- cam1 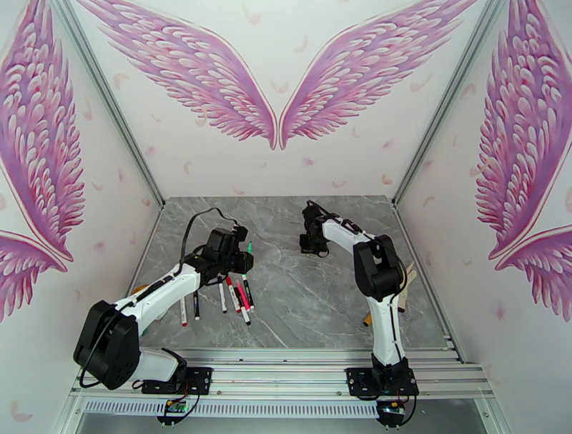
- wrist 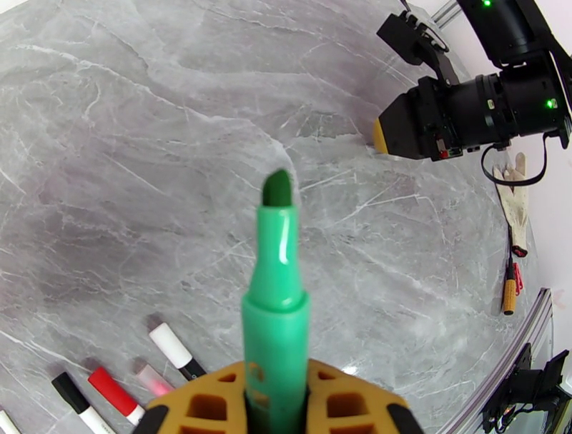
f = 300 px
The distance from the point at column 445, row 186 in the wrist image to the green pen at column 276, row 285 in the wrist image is 36.2 centimeters.
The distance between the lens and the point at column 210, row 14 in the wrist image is 26.8 centimeters.
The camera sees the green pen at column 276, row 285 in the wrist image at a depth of 6.0 centimeters.
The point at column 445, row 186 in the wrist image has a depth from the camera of 34.3 centimeters.
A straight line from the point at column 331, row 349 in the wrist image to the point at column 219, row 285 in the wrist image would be 11.0 centimeters long.
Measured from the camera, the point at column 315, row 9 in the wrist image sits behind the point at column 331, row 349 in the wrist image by 9.8 centimeters.
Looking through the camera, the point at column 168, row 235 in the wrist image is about 20.9 centimeters away.
